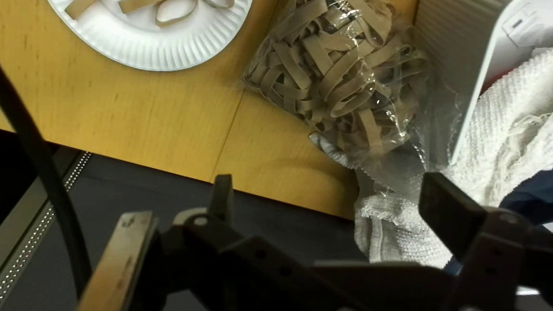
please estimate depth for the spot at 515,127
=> 36 centimeters
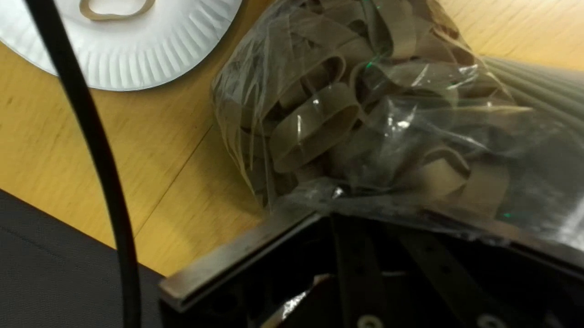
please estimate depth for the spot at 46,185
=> 34 centimeters
